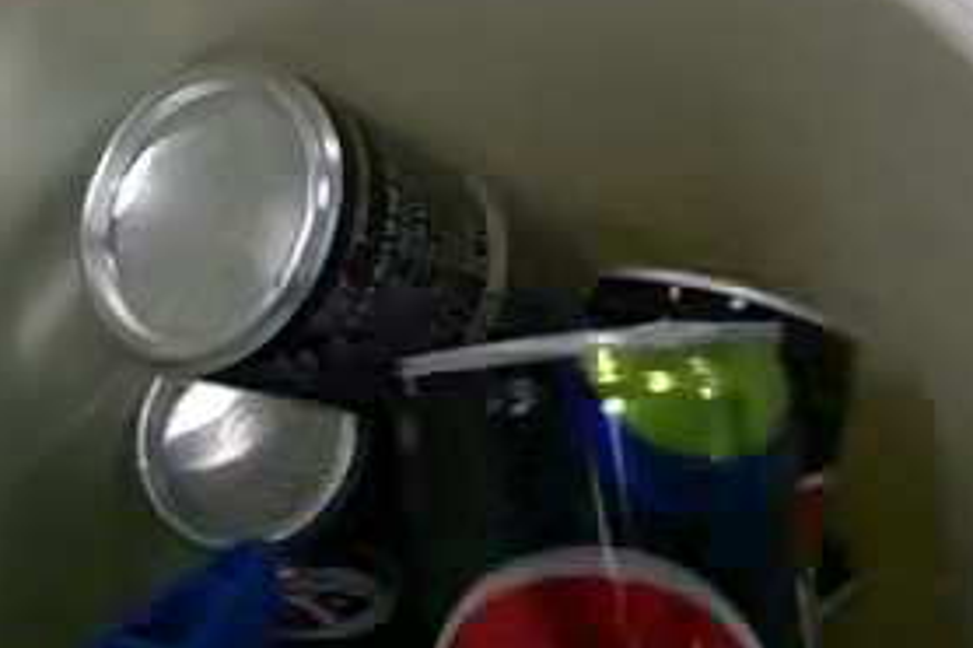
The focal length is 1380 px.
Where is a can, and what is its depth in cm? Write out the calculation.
Location: (236, 225)
Opposite edges: (249, 387), (391, 137)
Apparent size = √((391 - 249)² + (387 - 137)²) = 288 px
Actual size ≈ 4.8 cm
Depth = focal length × actual size / apparent size = 1380 × 4.8 / 288 = 23.0 cm
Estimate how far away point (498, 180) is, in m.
0.273
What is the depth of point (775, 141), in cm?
24.1
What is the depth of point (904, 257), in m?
0.237
